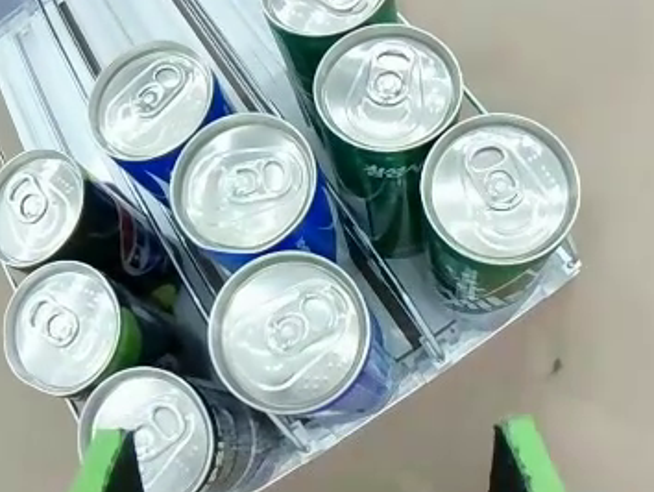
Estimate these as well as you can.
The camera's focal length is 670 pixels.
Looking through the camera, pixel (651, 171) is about 34.3 cm away.
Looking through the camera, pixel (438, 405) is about 32.9 cm away.
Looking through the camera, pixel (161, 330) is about 27.4 cm away.
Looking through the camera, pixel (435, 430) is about 32.6 cm away.
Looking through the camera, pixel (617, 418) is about 31.3 cm away.
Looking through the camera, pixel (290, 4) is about 24.2 cm away.
